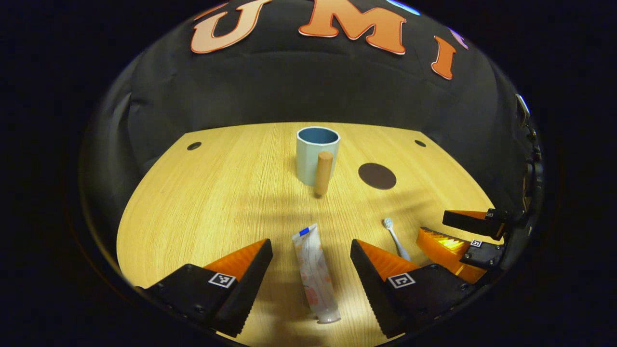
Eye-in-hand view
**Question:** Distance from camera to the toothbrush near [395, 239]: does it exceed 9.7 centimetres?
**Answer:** Yes.

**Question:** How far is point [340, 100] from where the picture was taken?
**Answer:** 49.8 centimetres.

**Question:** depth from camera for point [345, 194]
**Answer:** 26.5 centimetres.

